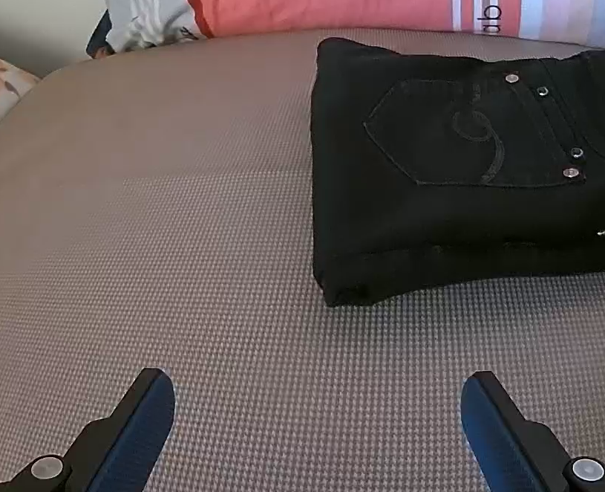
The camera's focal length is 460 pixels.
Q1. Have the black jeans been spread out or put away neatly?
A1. Neatly folded

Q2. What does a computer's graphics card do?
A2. It processes and produces the images that appear on the screen.

Q3. Tell me the distance between the point at (351, 137) and the grey bed cover seen at (165, 270).
A3. I get 14.3 centimetres.

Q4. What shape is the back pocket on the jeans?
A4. It is a five-sided shape that comes to a point at one end.

Q5. Compute the depth of the grey bed cover seen at (165, 270) in camera coordinates.
A5. It's about 27.3 centimetres away.

Q6. What's the camera's distance to the point at (550, 351)?
A6. 20.2 centimetres or so.

Q7. Judging by depth only, is the point at (64, 272) nearer to the viewer than the point at (511, 50)?
A7. Yes

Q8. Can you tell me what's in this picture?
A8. A folded pair of black jeans lies on a grey-brown patterned cover, with colourful fabric along the top edge and two gripper fingers at the bottom corners.

